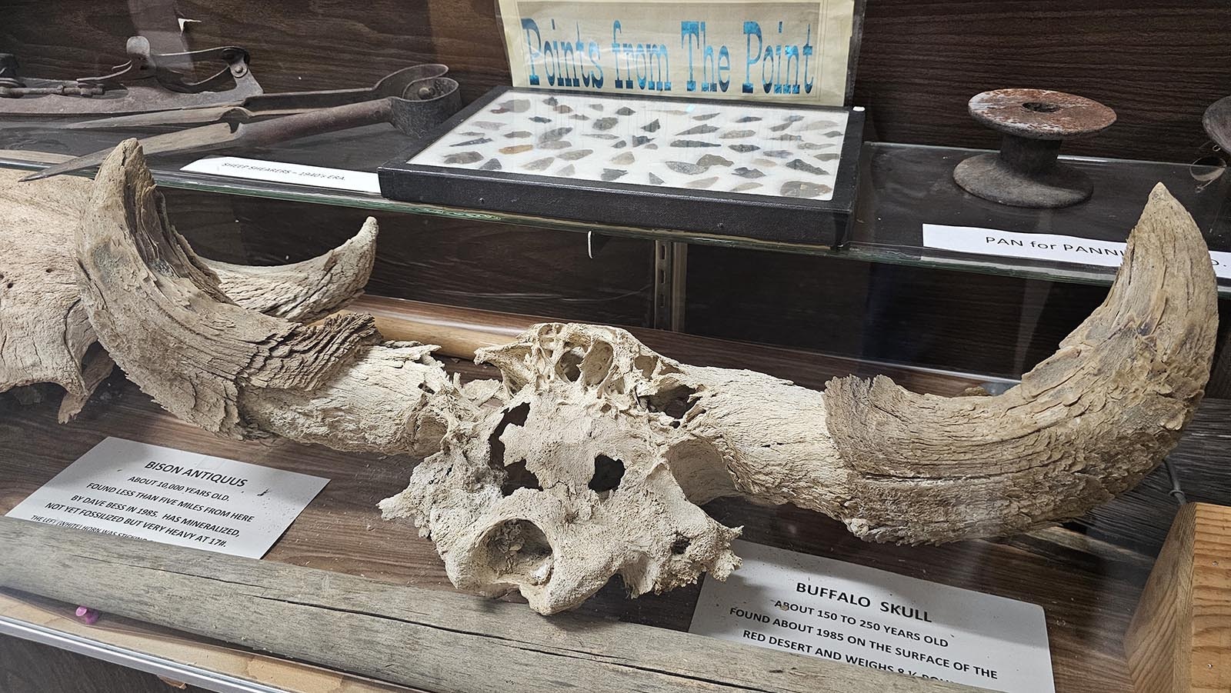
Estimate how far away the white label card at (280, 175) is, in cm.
114.3
